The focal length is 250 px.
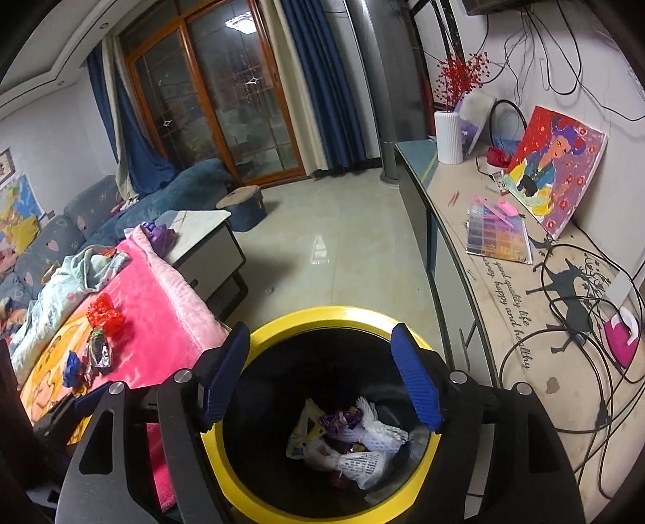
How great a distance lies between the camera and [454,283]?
0.505 m

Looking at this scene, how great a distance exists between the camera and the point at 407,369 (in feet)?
0.292

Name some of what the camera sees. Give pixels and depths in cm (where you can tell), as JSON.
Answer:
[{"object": "blue wrapper", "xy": [73, 369]}, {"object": "pink blanket", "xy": [161, 315], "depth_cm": 31.0}, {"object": "blue sofa", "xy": [163, 193], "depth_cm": 159.8}, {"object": "white vase", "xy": [449, 135], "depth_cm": 70.3}, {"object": "long counter", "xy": [503, 290], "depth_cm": 33.6}, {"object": "bead box", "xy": [498, 236], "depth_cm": 39.8}]

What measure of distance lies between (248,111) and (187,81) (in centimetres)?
81.0

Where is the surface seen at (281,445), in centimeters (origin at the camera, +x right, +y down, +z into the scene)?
(-6.5, 30.0, 32.8)

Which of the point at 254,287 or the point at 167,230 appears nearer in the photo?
the point at 167,230

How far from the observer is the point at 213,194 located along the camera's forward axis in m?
2.052

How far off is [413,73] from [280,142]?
4.720 feet

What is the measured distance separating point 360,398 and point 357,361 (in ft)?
0.485

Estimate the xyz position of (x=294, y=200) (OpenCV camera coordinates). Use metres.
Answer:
(-0.210, -0.512, 1.920)

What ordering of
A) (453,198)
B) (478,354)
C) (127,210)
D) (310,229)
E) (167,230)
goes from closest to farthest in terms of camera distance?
(478,354)
(453,198)
(167,230)
(310,229)
(127,210)

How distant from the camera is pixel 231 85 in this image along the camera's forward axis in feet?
6.061

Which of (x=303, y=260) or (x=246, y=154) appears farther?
(x=246, y=154)

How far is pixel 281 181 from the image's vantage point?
2302 mm

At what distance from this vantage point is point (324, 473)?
0.306 metres

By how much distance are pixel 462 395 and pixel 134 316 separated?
452 mm

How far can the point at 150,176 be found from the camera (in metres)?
2.037

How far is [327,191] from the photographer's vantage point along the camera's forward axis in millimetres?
1891
